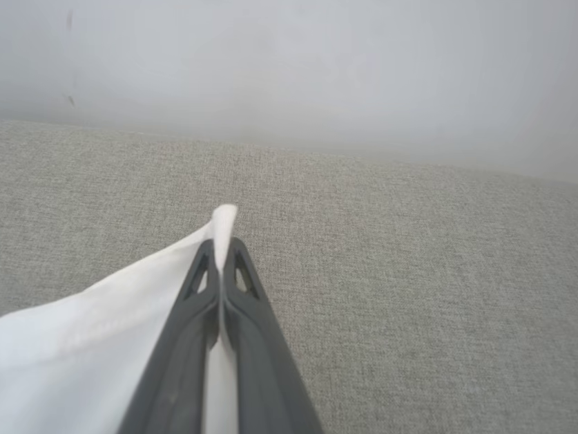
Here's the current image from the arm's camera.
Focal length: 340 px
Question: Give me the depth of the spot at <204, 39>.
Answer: 31.4 cm.

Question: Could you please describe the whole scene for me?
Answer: A dark grey gripper reaches in from the bottom of the photo and pinches a piece of white, cloth-like material. Behind it is a textured grey-beige surface, with a plain pale area across the top.

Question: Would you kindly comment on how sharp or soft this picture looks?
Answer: The picture is a little soft, with the plain area at the top looking especially blurred.

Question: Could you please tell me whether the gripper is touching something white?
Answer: Yes, it is.

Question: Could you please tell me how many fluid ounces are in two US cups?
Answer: Two US cups contain 16 US fluid ounces.

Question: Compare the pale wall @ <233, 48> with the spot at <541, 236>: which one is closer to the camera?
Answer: The spot at <541, 236>.

